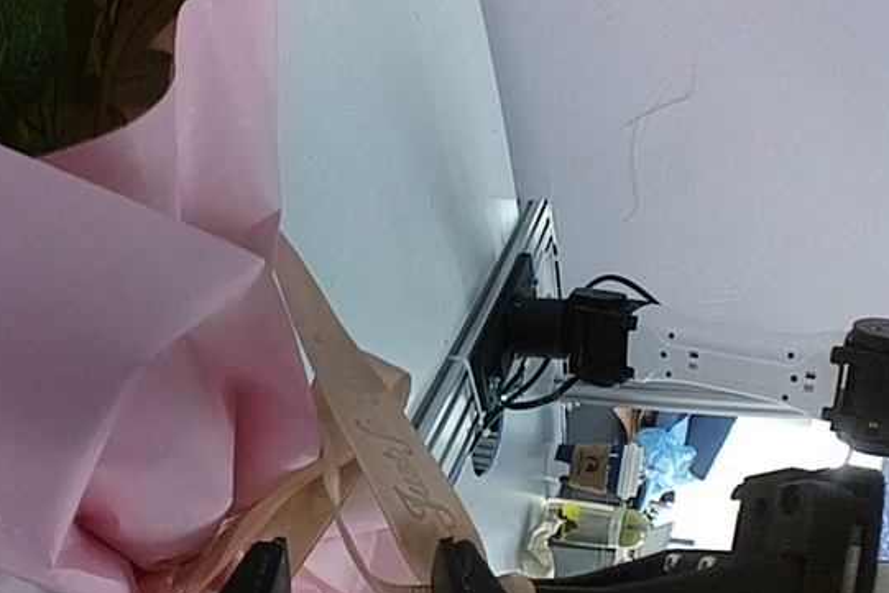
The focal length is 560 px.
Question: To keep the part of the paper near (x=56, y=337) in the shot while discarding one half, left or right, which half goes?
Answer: right

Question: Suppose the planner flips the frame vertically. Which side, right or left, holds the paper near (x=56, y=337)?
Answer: left

